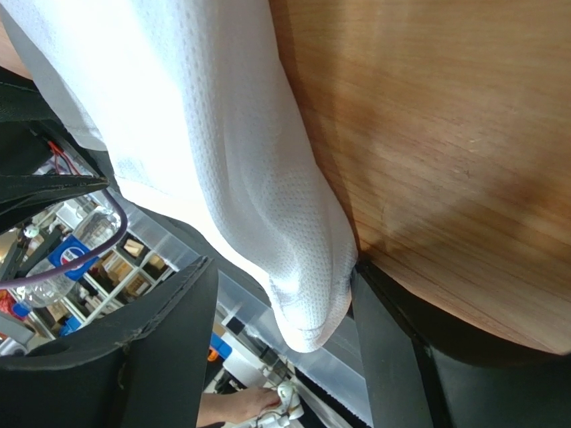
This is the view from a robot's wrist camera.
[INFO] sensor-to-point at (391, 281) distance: 114mm
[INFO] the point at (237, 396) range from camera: 928mm
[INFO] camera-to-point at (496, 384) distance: 46mm
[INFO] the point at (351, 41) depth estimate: 71mm
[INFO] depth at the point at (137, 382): 72mm
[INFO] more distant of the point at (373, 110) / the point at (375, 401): the point at (375, 401)
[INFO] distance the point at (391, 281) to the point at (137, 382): 68mm
